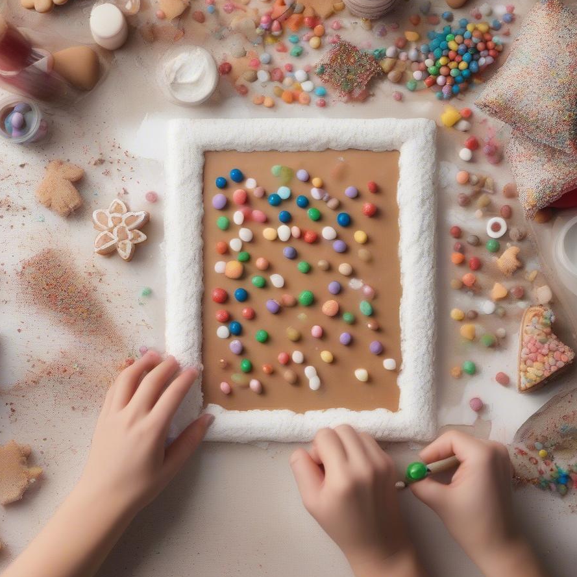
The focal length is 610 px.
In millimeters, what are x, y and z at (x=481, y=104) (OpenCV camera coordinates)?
(266, -253, 833)

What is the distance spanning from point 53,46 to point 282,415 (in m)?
0.63

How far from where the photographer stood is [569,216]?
871mm

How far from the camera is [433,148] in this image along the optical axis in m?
0.87

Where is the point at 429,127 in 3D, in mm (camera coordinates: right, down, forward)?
(202, -229, 864)

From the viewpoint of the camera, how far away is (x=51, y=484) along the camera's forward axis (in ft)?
2.92

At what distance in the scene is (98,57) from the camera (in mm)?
906

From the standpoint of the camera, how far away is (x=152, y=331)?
89 cm

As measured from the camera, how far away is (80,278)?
2.95 feet

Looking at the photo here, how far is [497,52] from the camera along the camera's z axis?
0.88 m

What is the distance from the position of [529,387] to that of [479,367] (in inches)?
2.9

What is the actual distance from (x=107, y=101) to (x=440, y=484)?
0.72m

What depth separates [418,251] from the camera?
2.82 feet

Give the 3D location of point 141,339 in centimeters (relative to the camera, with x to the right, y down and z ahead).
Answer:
(-22, 7, 89)

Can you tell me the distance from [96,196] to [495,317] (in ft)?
2.01

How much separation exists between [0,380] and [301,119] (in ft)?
1.92

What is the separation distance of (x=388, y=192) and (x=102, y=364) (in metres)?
0.49

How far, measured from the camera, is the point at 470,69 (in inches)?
34.3
